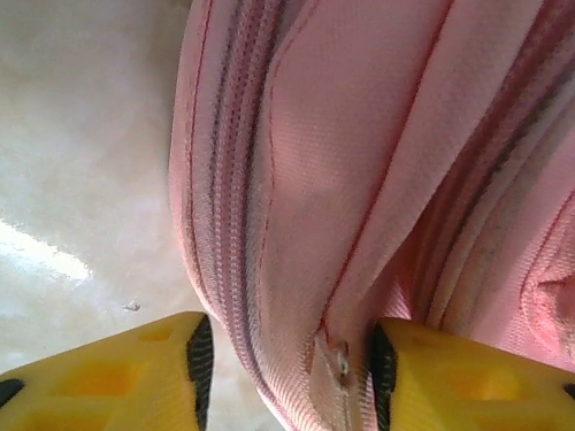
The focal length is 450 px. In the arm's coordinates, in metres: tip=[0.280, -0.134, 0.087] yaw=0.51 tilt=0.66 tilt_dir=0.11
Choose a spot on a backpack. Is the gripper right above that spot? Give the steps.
Backpack: pixel (412, 121)
Where the gripper would land: (301, 335)
Error right in the image: about 0.023 m
Error up in the image: about 0.045 m
Image right, in the arm's axes = (cos(yaw), sin(yaw)) = (cos(0.51), sin(0.51)) = (0.873, 0.488)
Image up, in the arm's axes = (-sin(yaw), cos(yaw)) = (-0.488, 0.873)
Move = error right * image right + error up * image up = 0.023 * (0.873, 0.488) + 0.045 * (-0.488, 0.873) = (-0.002, 0.051) m
New position = tip + move = (0.280, -0.134) + (-0.002, 0.051) = (0.278, -0.083) m
Distance to move = sqrt((-0.002)^2 + 0.051^2) = 0.051 m
Lined up (within 0.02 m)? 0.051 >= 0.02, so no
